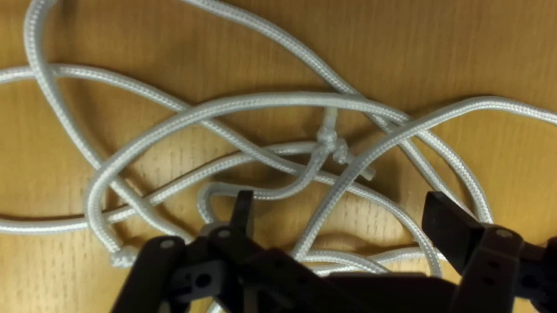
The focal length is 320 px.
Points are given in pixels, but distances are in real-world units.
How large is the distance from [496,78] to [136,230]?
20.4 centimetres

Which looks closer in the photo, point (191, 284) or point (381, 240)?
point (191, 284)

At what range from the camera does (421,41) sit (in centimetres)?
16.1

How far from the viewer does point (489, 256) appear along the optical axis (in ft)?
0.311

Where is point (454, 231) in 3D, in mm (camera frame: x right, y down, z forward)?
(72, 31, 132)

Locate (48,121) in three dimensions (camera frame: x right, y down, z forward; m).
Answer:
(-0.107, -0.017, 0.148)

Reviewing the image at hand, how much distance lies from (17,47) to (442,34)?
0.200 meters

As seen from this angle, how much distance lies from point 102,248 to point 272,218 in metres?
0.088

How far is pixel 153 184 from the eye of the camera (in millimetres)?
159

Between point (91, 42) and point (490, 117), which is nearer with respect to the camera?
point (91, 42)

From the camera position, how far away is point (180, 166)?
159 millimetres

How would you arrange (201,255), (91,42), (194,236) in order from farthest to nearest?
(194,236)
(91,42)
(201,255)

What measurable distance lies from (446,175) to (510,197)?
0.141 feet

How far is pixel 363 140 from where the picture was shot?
0.551ft

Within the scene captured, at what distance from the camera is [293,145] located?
0.160 metres

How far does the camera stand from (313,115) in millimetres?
162

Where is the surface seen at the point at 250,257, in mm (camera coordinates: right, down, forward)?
(-9, 30, 95)

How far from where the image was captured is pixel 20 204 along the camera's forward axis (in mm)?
153

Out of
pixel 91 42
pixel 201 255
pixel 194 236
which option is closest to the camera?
pixel 201 255

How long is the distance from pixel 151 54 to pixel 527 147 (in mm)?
205

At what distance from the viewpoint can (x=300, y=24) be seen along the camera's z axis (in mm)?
153

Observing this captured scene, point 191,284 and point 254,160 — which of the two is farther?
point 254,160

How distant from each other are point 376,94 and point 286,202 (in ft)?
0.241
